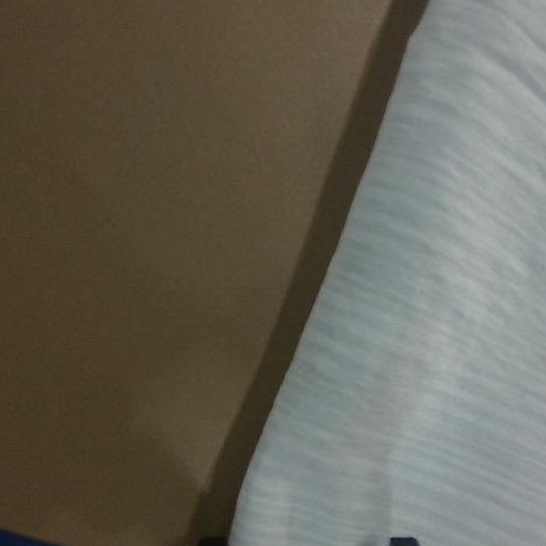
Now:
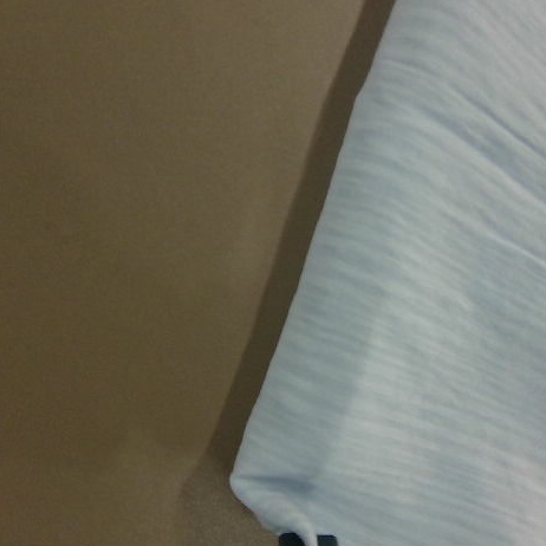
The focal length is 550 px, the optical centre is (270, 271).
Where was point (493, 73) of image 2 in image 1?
out of view
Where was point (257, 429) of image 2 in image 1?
[289, 393]
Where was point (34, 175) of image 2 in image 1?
[57, 106]
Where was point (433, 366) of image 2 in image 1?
[480, 334]
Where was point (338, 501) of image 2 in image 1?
[374, 474]
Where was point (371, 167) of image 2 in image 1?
[424, 111]
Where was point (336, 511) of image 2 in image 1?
[371, 483]
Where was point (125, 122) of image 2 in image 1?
[157, 50]
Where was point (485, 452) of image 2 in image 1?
[530, 427]
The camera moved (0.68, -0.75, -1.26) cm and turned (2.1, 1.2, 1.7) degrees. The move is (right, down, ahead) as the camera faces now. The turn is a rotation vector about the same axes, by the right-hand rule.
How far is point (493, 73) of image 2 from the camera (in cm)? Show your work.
In image 1: out of view, so can't triangulate
Depth: about 16.8 cm
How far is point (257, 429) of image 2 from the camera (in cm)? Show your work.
In image 1: (289, 393)
Lens distortion: small
With the camera's turn undone = (289, 393) rotated by (-2.1, -1.2, -1.7) degrees = (282, 414)
Disparity in x = 282 - 257 = 25 px
Pixels from centre = 282 - 270 = 12 px
Depth = (focal length * move right - pixels from centre * move ahead) / disparity = (550 * 0.68 - 12 * (-1.26)) / 25 = (374 - (-15.12)) / 25 = 389.12 / 25 = 15.6 cm
